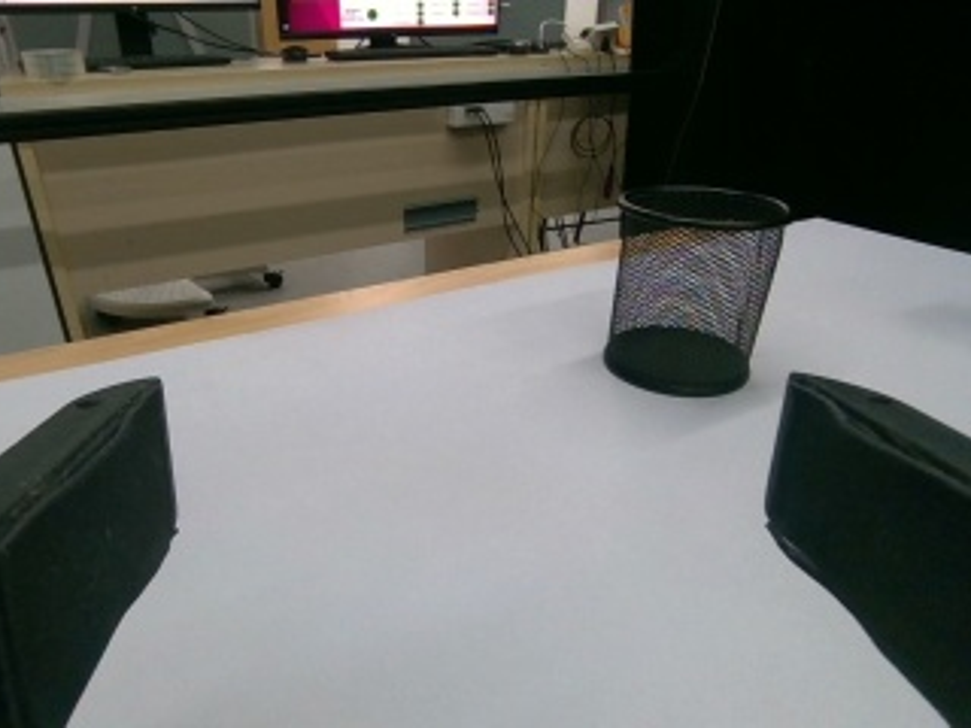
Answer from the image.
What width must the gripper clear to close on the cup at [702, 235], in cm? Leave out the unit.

7.6

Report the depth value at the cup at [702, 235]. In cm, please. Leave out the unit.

32.3

